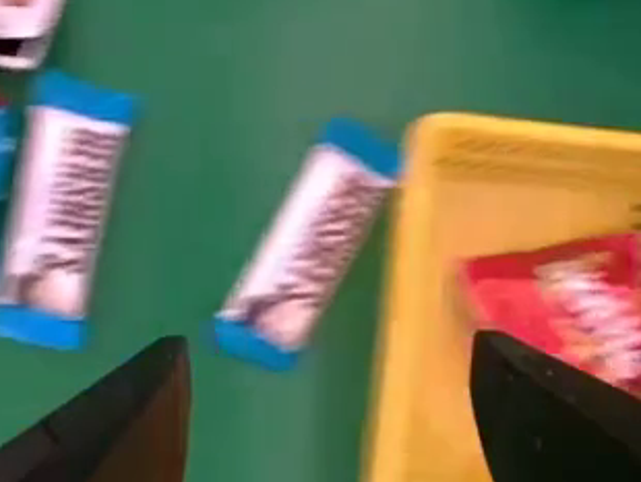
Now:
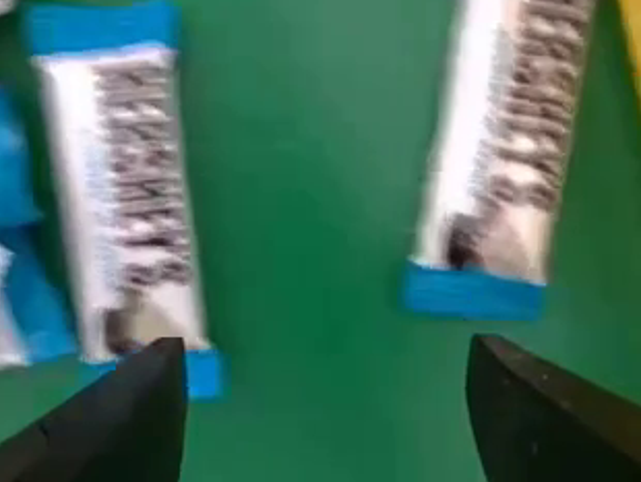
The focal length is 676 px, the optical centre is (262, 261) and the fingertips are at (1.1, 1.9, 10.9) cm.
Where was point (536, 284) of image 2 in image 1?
[285, 351]
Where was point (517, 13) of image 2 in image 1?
[336, 191]
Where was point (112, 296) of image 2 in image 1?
[30, 267]
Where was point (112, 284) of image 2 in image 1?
[33, 260]
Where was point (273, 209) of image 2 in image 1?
[152, 248]
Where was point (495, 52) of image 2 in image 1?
[314, 208]
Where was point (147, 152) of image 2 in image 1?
[85, 186]
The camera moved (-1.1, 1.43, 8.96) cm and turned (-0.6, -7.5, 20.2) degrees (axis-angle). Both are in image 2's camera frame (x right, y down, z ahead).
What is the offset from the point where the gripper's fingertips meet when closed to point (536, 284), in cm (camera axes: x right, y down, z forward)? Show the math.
Same point in image 1: (285, 351)
Lens distortion: small
Without the rotation = (285, 351) rotated by (0.6, 7.5, -20.2) degrees = (402, 316)
Parallax in x = 402 - 536 = -134 px
Pixels from centre = 402 - 262 = 140 px
Depth = (focal length * move right - pixels from centre * move ahead) / parallax = (676 * (-1.1) - 140 * 8.96) / (-134) = (-743.6 - 1254.4) / (-134) = -1998 / (-134) = 14.9 cm
Right of the camera = (x - centre x) * depth / focal length = (536 - 262) * 14.9 / 676 = 6.0 cm
Down from the camera = (y - centre y) * depth / focal length = (284 - 261) * 14.9 / 676 = 0.5 cm
Offset = (right, down, depth) - fingertips = (6.0, 0.5, 14.9) - (1.1, 1.9, 10.9) = (4.9, -1.4, 4.0) cm
Between the fingers? no
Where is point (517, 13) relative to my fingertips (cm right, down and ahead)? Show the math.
Same point in image 1: (336, 191)
Lens distortion: small
Without the rotation = (336, 191) rotated by (0.6, 7.5, -20.2) degrees = (395, 145)
Parallax in y = 145 - 13 = 132 px
Pixels from centre = 145 - 261 = -116 px
Depth = (focal length * move down - pixels from centre * move ahead) / parallax = (676 * 1.43 - (-116) * 8.96) / 132 = (966.68 - (-1039.36)) / 132 = 2006.04 / 132 = 15.2 cm
Right of the camera = (x - centre x) * depth / focal length = (517 - 262) * 15.2 / 676 = 5.7 cm
Down from the camera = (y - centre y) * depth / focal length = (13 - 261) * 15.2 / 676 = -5.6 cm
Offset = (right, down, depth) - fingertips = (5.7, -5.6, 15.2) - (1.1, 1.9, 10.9) = (4.6, -7.5, 4.3) cm
Between the fingers? no
